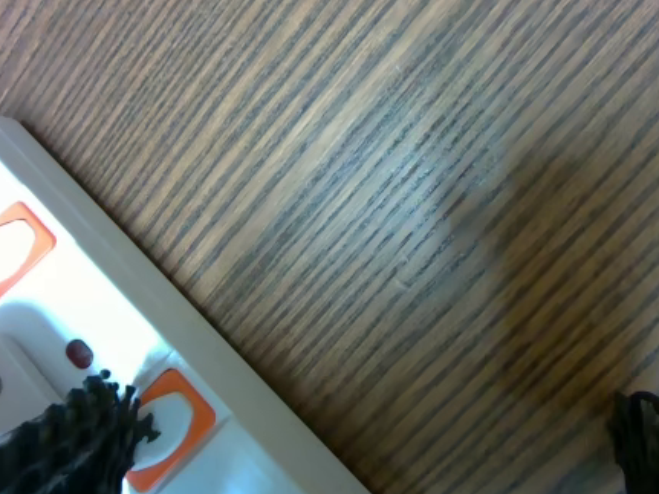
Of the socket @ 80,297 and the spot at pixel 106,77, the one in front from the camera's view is the socket @ 80,297.
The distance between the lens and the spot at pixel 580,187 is 10 centimetres.
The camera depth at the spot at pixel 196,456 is 11 centimetres.
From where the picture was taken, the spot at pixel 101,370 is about 11 centimetres away.
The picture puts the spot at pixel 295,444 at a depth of 11 centimetres.
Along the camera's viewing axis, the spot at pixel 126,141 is 14 centimetres out.
